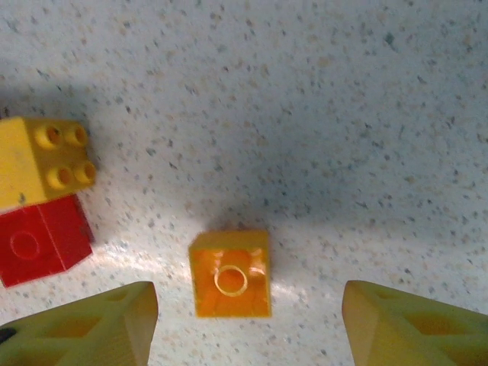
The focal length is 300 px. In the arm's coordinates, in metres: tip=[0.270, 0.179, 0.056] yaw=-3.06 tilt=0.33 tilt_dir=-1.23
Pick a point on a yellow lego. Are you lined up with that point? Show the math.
Yellow lego: at (46, 165)
Spot straight below the gripper: (255, 263)
Gap right in the image ~ -0.078 m
Gap up in the image ~ 0.040 m
Image right, in the arm's axes = (cos(yaw), sin(yaw)) = (cos(-3.06), sin(-3.06)) = (-0.997, -0.082)
Image up, in the arm's axes = (-sin(yaw), cos(yaw)) = (0.082, -0.997)
Move = gap right * image right + gap up * image up = -0.078 * (-0.997, -0.082) + 0.040 * (0.082, -0.997) = (0.081, -0.033) m
Goal = tip + move = (0.270, 0.179) + (0.081, -0.033) = (0.351, 0.146) m
Length of the move = sqrt(0.081**2 + (-0.033)**2) = 0.087 m
Lined up (within 0.02 m)? 0.087 >= 0.02, so no
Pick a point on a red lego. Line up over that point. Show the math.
Red lego: at (46, 238)
Spot straight below the gripper: (255, 263)
Gap right in the image ~ -0.087 m
Gap up in the image ~ 0.010 m
Image right, in the arm's axes = (cos(yaw), sin(yaw)) = (cos(-3.06), sin(-3.06)) = (-0.997, -0.082)
Image up, in the arm's axes = (-sin(yaw), cos(yaw)) = (0.082, -0.997)
Move = gap right * image right + gap up * image up = -0.087 * (-0.997, -0.082) + 0.010 * (0.082, -0.997) = (0.088, -0.003) m
Goal = tip + move = (0.270, 0.179) + (0.088, -0.003) = (0.358, 0.176) m
Length of the move = sqrt(0.088**2 + (-0.003)**2) = 0.088 m
Lined up before moving (within 0.02 m)? 0.088 >= 0.02, so no
